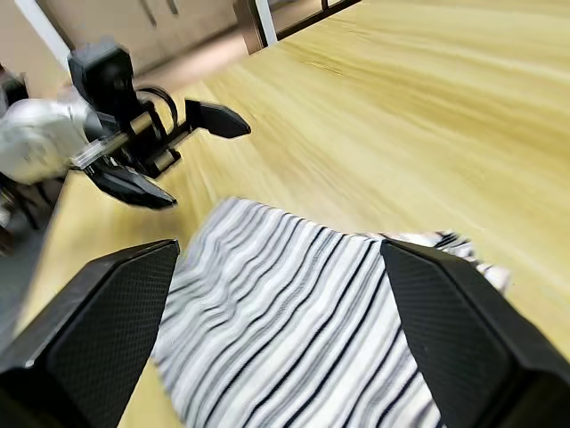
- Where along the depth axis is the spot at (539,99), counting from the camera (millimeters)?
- That's 249 millimeters.
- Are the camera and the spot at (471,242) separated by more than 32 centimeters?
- no
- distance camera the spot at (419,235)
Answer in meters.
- Around 0.199 meters.
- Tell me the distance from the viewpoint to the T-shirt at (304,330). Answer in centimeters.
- The depth is 18.1 centimeters.
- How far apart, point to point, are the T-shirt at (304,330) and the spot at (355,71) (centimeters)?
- Best guess: 40.6 centimeters.
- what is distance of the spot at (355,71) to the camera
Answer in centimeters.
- I'd estimate 42.2 centimeters.
